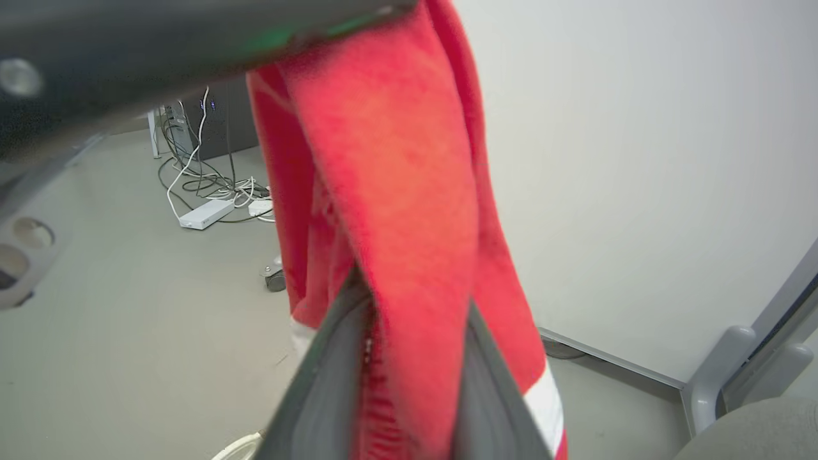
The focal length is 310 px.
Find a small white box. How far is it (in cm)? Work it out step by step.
Location: (217, 208)
Endpoints: (184, 227), (231, 201)
Span in pixels = sqrt((231 - 184)**2 + (227 - 201)**2) = 54 px
Physical span ~ 19.5 cm
Depth = focal length * physical span / span in pixels = 310 * 19.5 / 54 = 111.9 cm
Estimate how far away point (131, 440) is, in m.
0.500
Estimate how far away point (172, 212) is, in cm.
120.2
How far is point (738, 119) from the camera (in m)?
0.395
